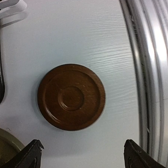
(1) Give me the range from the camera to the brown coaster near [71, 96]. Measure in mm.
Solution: Approx. 198 millimetres
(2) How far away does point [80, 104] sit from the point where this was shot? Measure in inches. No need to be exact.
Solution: Approx. 8 inches
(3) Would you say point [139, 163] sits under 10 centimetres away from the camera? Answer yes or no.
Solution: Yes
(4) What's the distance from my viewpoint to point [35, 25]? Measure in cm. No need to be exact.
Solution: Approx. 19 centimetres
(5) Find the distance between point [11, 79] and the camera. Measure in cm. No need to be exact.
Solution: Approx. 20 centimetres
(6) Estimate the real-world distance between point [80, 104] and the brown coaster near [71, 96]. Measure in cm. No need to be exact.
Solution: Approx. 2 centimetres
